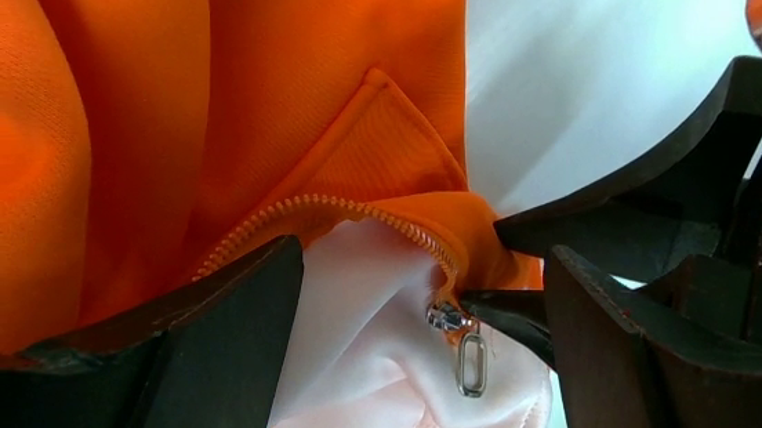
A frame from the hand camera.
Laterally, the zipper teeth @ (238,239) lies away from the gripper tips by 5 cm to the left.
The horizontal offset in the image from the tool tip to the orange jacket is 5 cm to the left.
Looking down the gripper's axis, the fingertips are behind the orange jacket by 5 cm.
